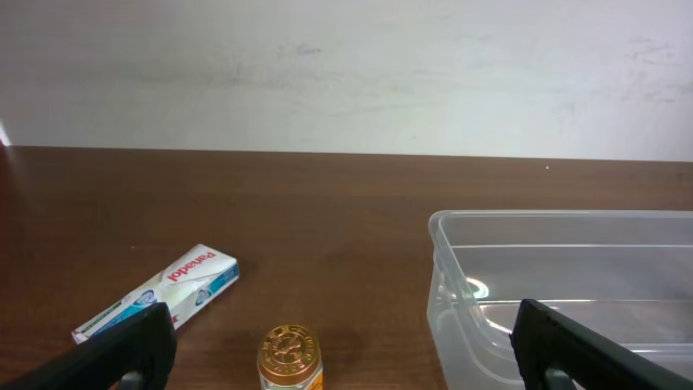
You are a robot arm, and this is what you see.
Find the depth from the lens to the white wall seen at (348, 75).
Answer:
58.4 cm
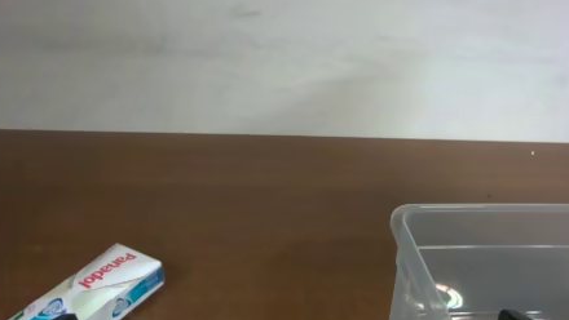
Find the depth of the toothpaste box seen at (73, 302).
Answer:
28.6 cm
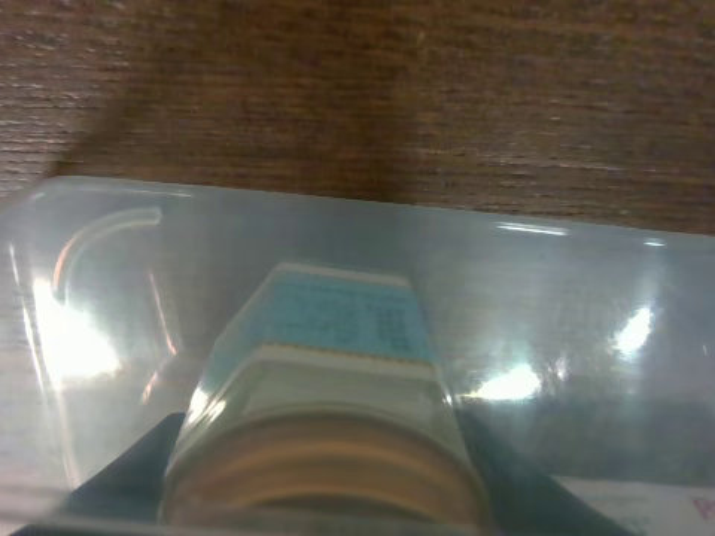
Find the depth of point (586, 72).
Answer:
8.7 cm
